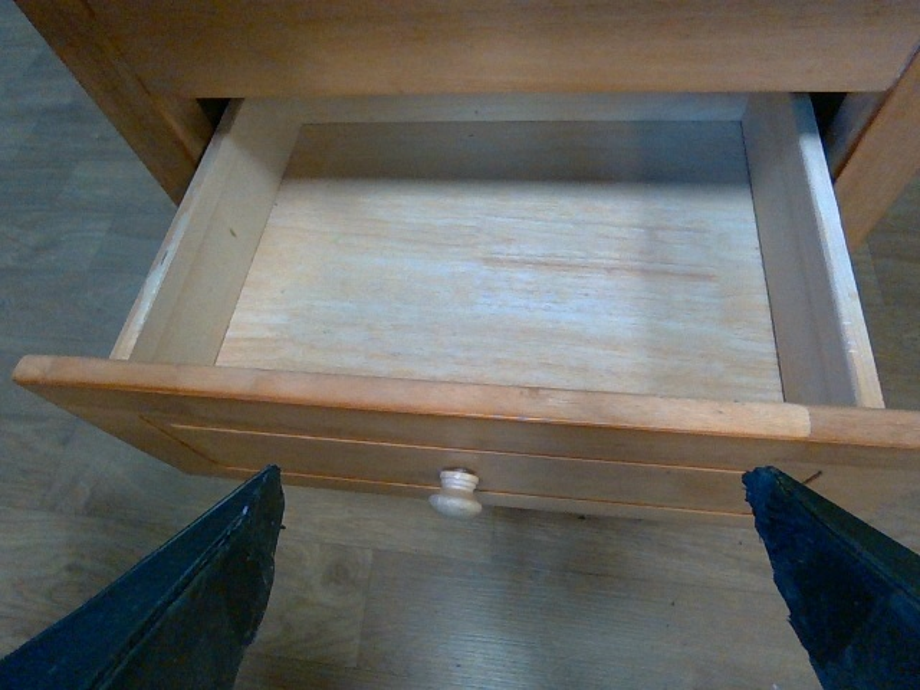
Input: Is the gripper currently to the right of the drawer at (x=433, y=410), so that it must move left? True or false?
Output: true
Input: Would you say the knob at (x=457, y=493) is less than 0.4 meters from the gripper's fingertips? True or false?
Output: true
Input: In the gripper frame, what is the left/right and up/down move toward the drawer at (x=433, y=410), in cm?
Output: 1.8 left, 5.4 down
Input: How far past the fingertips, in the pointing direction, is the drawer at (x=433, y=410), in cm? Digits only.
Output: 9.6
